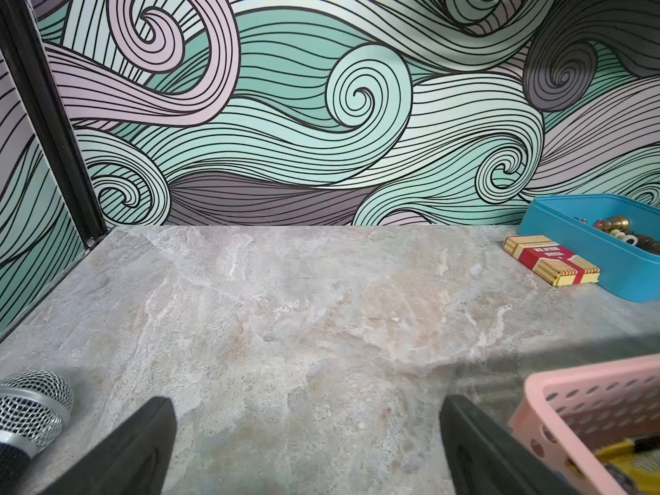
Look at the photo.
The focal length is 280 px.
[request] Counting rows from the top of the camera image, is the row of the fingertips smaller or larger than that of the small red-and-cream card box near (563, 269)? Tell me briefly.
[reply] The row number is larger for the fingertips.
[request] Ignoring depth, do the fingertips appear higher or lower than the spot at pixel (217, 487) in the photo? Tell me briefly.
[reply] The fingertips are higher in the photo.
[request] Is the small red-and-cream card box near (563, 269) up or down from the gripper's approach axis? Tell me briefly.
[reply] Shift down.
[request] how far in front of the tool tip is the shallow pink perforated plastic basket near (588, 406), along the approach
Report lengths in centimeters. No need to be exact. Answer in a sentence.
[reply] Depth-wise, along the approach, the shallow pink perforated plastic basket near (588, 406) lies in front of the fingers by 5 centimetres.
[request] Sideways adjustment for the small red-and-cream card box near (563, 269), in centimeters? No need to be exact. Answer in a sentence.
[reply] Measured left/right from the fingertips, the small red-and-cream card box near (563, 269) sits 34 centimetres right.
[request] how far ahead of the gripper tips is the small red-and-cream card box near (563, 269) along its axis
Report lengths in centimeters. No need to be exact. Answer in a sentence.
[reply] The axial distance from the jaws to the small red-and-cream card box near (563, 269) is 26 centimetres.
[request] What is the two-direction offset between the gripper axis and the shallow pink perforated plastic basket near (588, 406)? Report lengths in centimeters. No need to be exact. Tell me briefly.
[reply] You'd move 18 centimetres right and 7 centimetres down.
